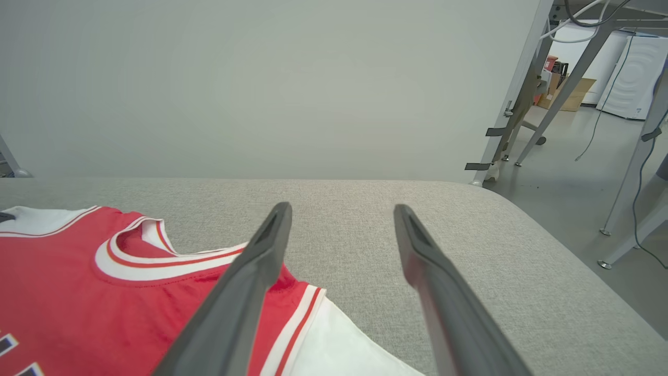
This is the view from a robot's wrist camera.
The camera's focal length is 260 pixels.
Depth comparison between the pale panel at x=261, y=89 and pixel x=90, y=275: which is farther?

The pale panel at x=261, y=89.

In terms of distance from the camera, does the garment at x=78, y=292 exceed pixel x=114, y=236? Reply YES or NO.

NO.

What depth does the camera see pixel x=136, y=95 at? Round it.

~52 centimeters.

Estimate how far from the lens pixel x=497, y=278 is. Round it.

~24 centimeters.

